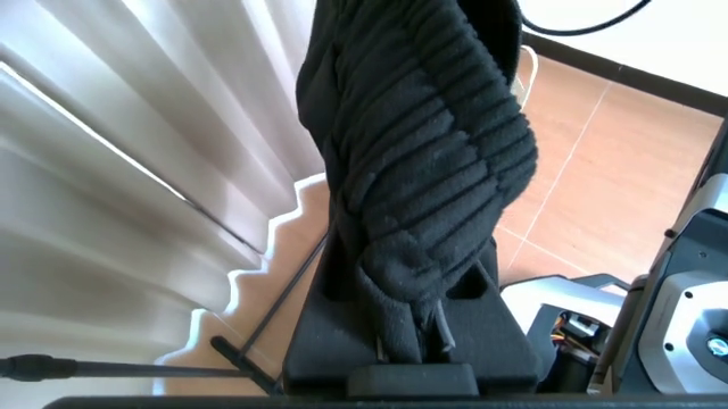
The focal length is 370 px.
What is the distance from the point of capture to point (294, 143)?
4.008ft

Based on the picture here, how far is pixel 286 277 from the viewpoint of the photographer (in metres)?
1.377

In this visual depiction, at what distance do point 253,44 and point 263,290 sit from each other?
0.860 meters

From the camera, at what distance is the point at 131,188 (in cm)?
80.8

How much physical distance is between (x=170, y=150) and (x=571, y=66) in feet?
5.381

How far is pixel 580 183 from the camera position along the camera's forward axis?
1.389 meters

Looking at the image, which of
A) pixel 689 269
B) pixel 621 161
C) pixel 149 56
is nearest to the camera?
pixel 689 269

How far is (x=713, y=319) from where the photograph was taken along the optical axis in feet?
1.220

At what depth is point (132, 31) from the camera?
684 mm

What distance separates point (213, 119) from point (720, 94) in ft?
5.795

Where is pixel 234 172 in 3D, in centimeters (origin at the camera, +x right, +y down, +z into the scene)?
(-37.2, -8.7, 108.6)

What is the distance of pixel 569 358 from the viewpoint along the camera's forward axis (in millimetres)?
922

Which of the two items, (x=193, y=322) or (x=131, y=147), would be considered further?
(x=193, y=322)

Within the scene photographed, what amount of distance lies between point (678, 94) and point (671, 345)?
1.523 meters

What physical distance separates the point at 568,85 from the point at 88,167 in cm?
172.1

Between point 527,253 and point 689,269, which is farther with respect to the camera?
point 527,253

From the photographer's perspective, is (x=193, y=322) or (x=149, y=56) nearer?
(x=149, y=56)

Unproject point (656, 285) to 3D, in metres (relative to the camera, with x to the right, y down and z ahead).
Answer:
(0.329, 0.094, 0.405)

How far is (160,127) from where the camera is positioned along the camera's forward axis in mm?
819

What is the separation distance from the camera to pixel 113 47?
669 mm

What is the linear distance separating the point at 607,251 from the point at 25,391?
1737mm

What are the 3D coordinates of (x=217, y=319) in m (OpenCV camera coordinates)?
(-0.524, 0.433, 1.339)

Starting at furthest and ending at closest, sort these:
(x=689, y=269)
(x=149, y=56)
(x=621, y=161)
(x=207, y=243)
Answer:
(x=621, y=161) → (x=207, y=243) → (x=149, y=56) → (x=689, y=269)
